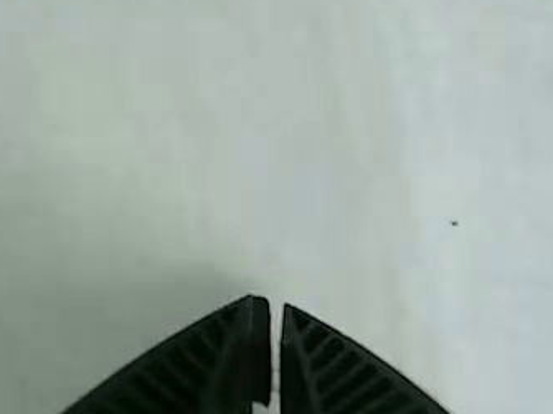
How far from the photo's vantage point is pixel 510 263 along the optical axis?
0.135m

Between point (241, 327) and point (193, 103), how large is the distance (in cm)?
4.1

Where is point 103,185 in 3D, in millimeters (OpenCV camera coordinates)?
(-30, -4, 132)

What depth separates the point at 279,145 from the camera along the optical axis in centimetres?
13.3

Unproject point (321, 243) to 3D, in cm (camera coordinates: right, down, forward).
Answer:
(0.8, 0.7, 13.3)

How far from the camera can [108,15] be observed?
131 millimetres

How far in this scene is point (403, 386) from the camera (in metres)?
0.104

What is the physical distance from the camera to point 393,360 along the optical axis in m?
0.135

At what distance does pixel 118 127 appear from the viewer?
5.19 inches

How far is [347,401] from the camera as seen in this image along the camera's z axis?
10.2cm

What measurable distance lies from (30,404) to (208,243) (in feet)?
0.139

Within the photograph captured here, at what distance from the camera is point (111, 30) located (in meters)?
0.131

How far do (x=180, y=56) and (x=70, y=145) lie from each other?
2.5cm

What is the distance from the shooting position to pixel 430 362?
13.5 centimetres

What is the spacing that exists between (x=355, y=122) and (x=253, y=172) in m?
0.020

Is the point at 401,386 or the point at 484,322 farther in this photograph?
the point at 484,322

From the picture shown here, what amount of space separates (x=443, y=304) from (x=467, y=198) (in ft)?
0.065

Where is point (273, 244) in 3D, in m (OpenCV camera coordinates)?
(-0.001, 0.007, 0.133)

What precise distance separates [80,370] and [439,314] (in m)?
0.065

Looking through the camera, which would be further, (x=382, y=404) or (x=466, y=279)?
(x=466, y=279)

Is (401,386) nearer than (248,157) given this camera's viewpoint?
Yes
